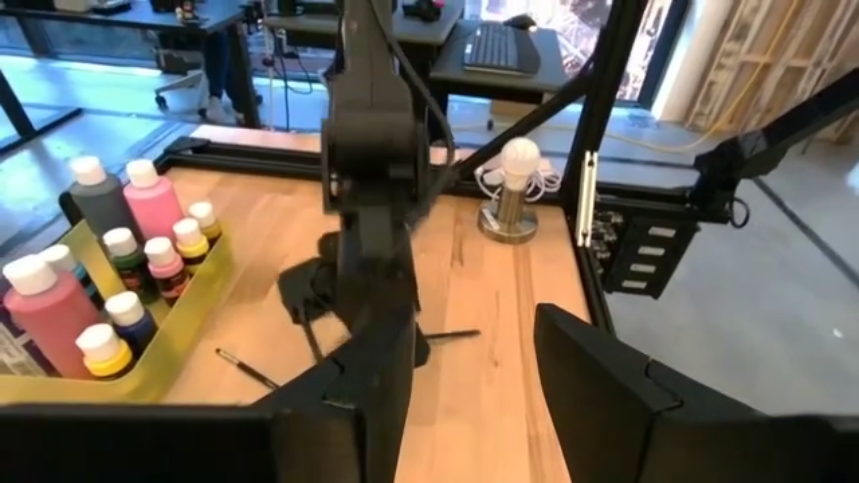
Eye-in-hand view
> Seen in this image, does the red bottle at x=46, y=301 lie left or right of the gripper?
left
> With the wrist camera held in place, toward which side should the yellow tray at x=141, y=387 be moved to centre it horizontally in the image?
right
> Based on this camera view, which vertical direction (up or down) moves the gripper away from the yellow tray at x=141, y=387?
up
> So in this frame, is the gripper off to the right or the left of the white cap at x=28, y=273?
right
